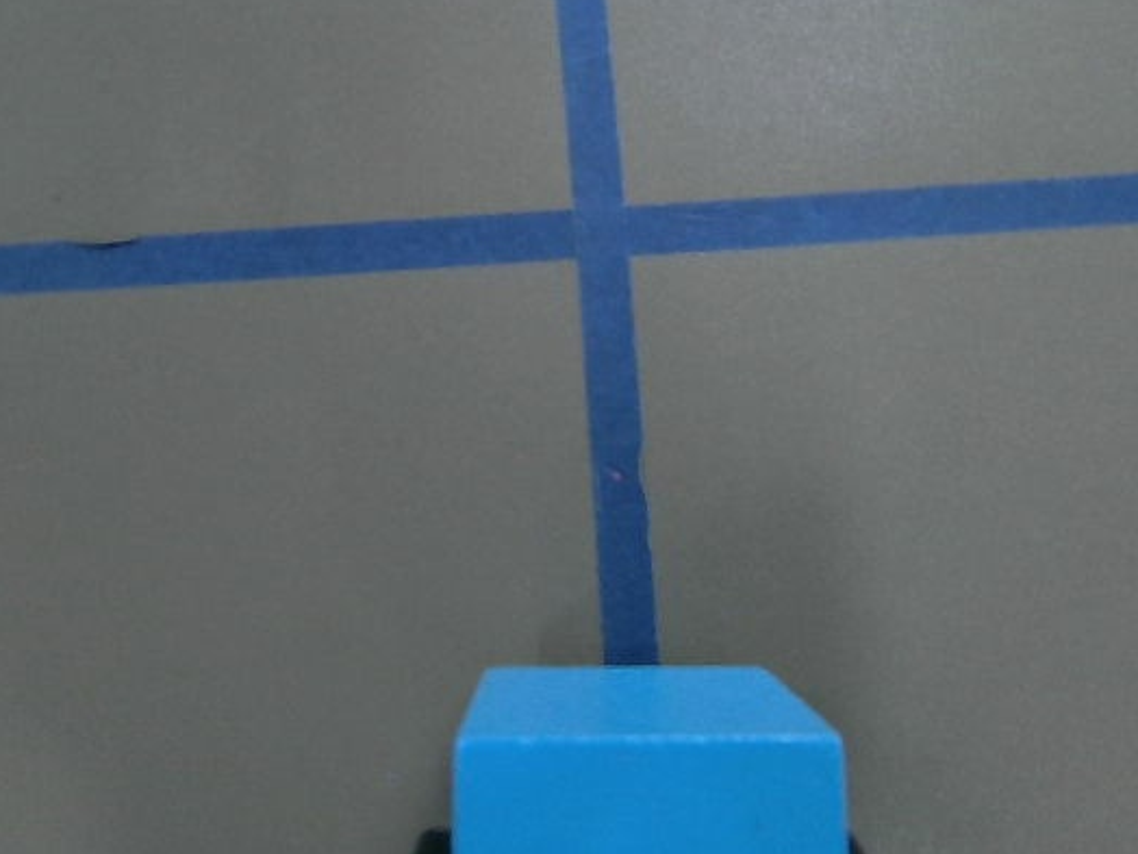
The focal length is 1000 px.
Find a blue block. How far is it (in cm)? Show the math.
Location: (602, 761)
Edges: (457, 762), (843, 762)
Size in the image = 843 − 457 = 386 px
Real size ≈ 4.7 cm
Distance = focal length × real size ÷ size in the image = 1000 × 4.7 ÷ 386 = 12.2 cm
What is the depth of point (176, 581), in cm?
18.3
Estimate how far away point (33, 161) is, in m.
0.197
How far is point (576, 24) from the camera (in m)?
0.201
